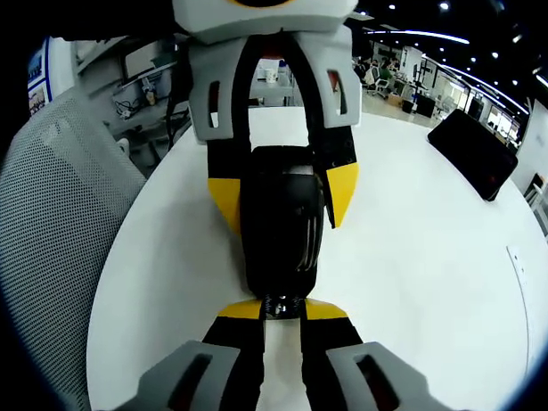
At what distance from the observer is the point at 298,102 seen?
830 millimetres

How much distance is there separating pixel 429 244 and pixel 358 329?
12.2 cm

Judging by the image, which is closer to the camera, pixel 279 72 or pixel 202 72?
pixel 202 72

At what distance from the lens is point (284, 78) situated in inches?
39.49

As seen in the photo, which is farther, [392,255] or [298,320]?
[392,255]

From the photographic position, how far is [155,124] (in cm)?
116.9

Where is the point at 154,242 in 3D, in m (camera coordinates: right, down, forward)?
(-0.121, 0.036, 0.161)

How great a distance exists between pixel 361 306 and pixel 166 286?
15.7 centimetres

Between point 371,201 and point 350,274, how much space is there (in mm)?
95

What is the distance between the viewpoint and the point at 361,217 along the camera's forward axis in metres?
0.176

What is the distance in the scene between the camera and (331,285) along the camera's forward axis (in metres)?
0.130

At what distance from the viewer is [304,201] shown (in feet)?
0.287

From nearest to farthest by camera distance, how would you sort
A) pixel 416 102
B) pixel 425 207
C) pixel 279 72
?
pixel 425 207 → pixel 279 72 → pixel 416 102

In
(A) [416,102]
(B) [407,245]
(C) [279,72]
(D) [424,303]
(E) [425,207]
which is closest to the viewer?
(D) [424,303]

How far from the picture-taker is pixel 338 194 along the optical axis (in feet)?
0.368

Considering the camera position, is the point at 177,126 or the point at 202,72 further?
the point at 177,126

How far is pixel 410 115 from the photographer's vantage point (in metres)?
2.860

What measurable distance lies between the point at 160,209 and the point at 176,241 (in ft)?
0.185

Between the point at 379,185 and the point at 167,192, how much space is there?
0.265 m

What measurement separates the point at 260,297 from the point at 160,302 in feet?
0.283

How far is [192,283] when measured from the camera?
0.133m

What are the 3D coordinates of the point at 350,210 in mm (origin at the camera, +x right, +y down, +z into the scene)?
(78, 5, 183)

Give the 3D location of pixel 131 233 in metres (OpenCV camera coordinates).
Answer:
(-0.161, 0.030, 0.168)
